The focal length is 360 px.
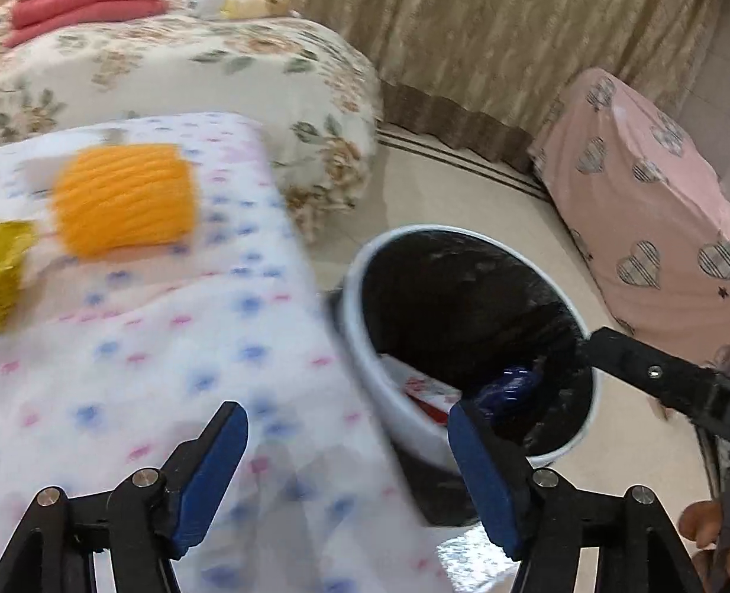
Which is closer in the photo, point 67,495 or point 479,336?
point 67,495

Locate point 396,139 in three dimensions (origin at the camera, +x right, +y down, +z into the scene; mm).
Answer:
(158, -770, 1676)

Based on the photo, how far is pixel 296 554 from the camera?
10.1 cm

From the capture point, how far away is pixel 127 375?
127 mm

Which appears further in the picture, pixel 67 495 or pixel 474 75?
pixel 474 75

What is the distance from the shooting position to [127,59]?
1.892 feet

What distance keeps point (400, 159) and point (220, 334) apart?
1530 mm

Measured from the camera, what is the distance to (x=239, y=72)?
2.074 ft

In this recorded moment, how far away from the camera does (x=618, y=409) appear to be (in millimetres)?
900

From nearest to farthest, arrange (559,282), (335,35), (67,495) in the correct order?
(67,495) < (335,35) < (559,282)

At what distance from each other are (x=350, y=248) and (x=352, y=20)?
1.27m

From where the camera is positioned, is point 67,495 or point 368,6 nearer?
point 67,495

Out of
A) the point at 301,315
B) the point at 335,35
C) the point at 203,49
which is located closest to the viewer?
the point at 301,315

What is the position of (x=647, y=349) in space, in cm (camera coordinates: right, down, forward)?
(11.9, 2.0, 11.9)

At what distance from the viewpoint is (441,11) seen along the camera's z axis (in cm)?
135.0

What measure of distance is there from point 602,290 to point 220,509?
1.58 m

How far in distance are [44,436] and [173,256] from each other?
0.12 meters

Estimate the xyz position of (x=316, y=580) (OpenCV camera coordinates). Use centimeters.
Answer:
(-1.5, 9.7, 9.6)

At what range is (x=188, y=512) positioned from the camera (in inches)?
2.50

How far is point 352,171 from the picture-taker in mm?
776

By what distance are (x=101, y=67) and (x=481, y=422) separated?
1.00m

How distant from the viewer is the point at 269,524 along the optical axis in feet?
0.35

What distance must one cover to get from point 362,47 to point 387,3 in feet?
0.92
